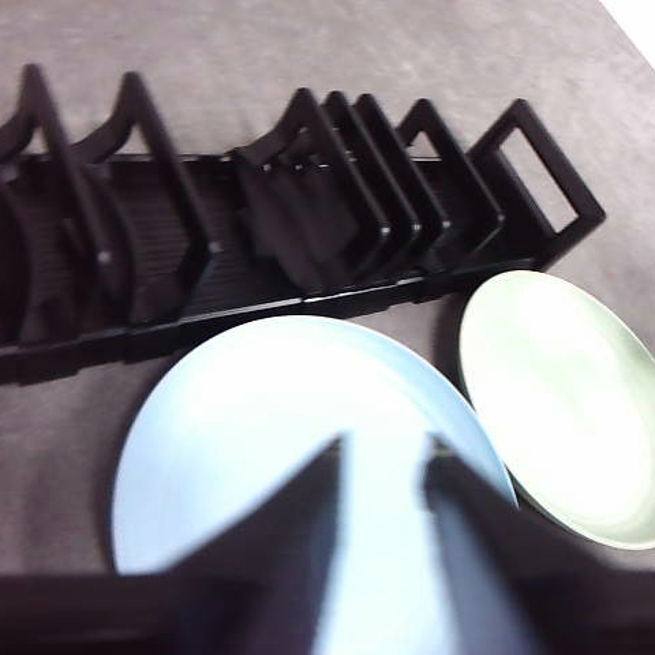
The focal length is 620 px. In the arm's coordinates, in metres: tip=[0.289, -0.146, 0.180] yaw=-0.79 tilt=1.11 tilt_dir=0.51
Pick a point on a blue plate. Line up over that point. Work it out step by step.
Blue plate: pixel (283, 425)
Where the gripper would land: (193, 635)
Offset right in the image ≈ 0.025 m
Offset up in the image ≈ 0.101 m
Image right, in the arm's axes = (cos(yaw), sin(yaw)) = (cos(-0.79), sin(-0.79)) = (0.704, -0.710)
Image up, in the arm's axes = (-sin(yaw), cos(yaw)) = (0.710, 0.704)
Move = offset right × image right + offset up × image up = 0.025 × (0.704, -0.710) + 0.101 × (0.710, 0.704) = (0.089, 0.053) m
New position = tip + move = (0.289, -0.146) + (0.089, 0.053) = (0.378, -0.093) m
Distance to move = √(0.089² + 0.053²) = 0.104 m
Lined up before moving (within 0.02 m)? 0.104 ≥ 0.02, so no
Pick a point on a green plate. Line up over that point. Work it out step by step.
Green plate: pixel (575, 396)
Where the gripper would land: (193, 635)
Offset right in the image ≈ 0.237 m
Offset up in the image ≈ 0.180 m
Image right, in the arm's axes = (cos(yaw), sin(yaw)) = (cos(-0.79), sin(-0.79)) = (0.704, -0.710)
Image up, in the arm's axes = (-sin(yaw), cos(yaw)) = (0.710, 0.704)
Move = offset right × image right + offset up × image up = 0.237 × (0.704, -0.710) + 0.180 × (0.710, 0.704) = (0.295, -0.042) m
New position = tip + move = (0.289, -0.146) + (0.295, -0.042) = (0.584, -0.188) m
Distance to move = √(0.295² + (-0.042)²) = 0.298 m
Lined up before moving (within 0.02 m)? 0.298 ≥ 0.02, so no
